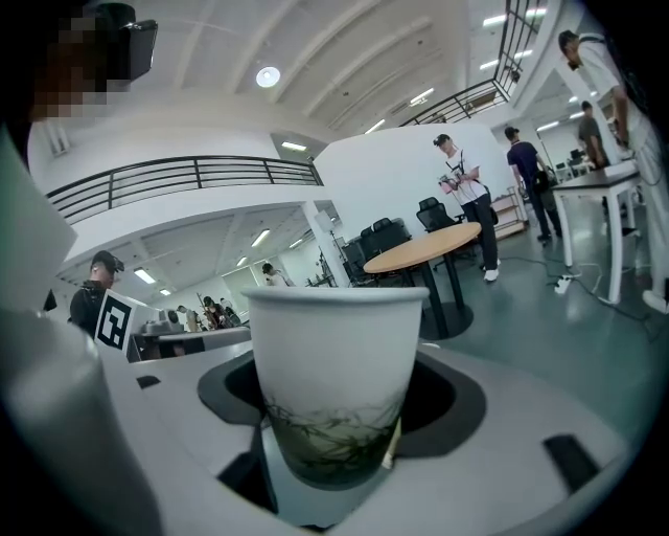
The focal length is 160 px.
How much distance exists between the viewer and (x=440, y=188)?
2370 mm

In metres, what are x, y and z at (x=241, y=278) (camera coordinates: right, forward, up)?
(-4.831, 7.386, -0.557)

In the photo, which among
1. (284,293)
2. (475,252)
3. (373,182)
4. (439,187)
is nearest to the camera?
(284,293)

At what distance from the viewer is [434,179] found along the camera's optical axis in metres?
2.383

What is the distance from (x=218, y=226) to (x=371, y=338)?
12.676 feet

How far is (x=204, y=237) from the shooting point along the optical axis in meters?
2.916

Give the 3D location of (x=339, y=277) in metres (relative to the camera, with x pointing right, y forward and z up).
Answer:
(0.058, 3.554, -0.223)

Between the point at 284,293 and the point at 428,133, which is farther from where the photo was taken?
the point at 428,133

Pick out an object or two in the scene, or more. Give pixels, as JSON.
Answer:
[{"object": "upright white paper cup", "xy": [336, 376]}]

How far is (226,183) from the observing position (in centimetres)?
237.9

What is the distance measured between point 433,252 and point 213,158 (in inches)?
139.11

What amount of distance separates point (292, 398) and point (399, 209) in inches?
133.15

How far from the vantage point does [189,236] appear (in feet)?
8.304

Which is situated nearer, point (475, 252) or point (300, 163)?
point (475, 252)

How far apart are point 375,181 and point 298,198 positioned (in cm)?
170.2

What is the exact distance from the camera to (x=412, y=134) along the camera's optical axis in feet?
7.595

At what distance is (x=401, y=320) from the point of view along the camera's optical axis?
0.072 meters

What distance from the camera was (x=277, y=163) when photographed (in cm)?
347.0
